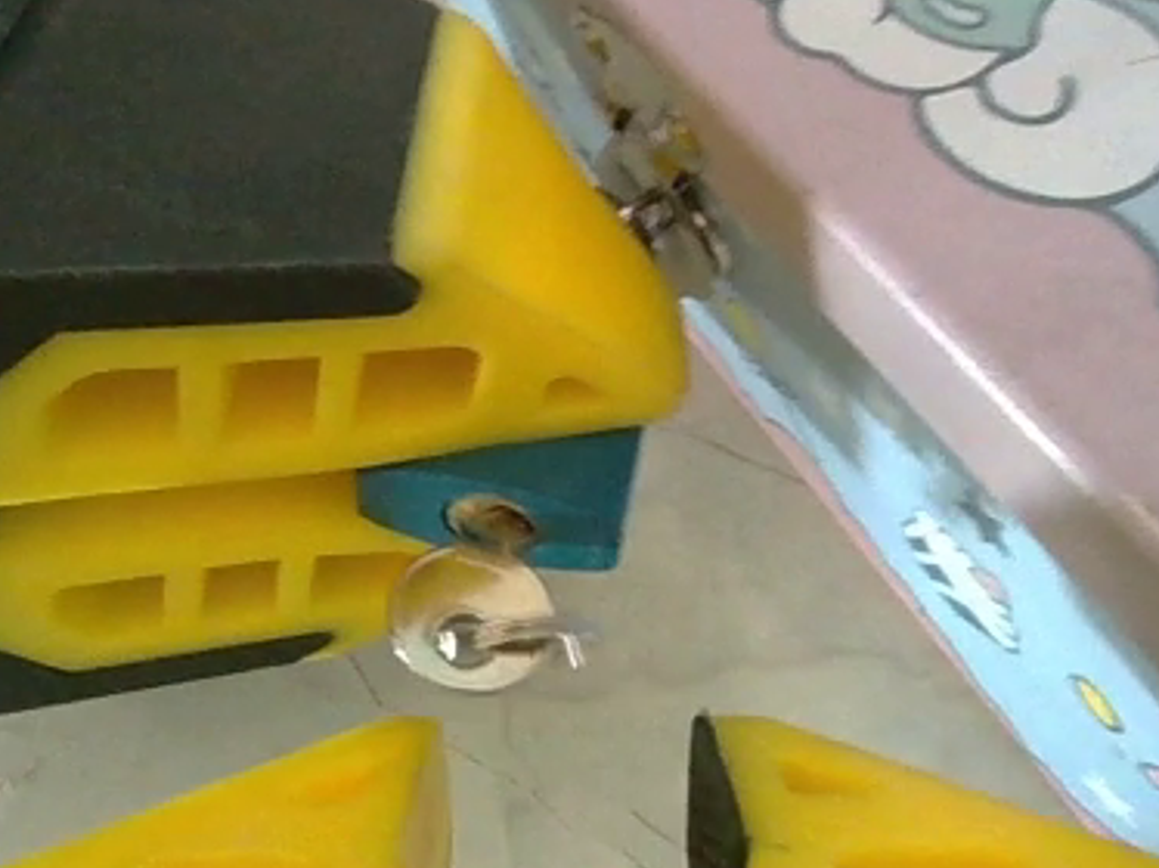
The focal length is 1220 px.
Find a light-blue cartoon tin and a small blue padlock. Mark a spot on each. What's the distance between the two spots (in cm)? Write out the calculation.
Light-blue cartoon tin: pixel (1064, 41), depth ≈ 9.9 cm
Small blue padlock: pixel (565, 488), depth ≈ 10.6 cm
Difference in the image plane ≈ 5.5 cm
Depth difference = 10.6 - 9.9 = 0.7 cm
Straight-line distance = √(difference in the image plane² + depth difference²) = √(5.5² + 0.7²) = 5.5 cm
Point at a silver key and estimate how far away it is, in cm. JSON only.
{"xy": [466, 624], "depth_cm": 12.2}
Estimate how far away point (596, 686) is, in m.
0.156
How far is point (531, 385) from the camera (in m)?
0.099
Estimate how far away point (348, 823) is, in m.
0.074
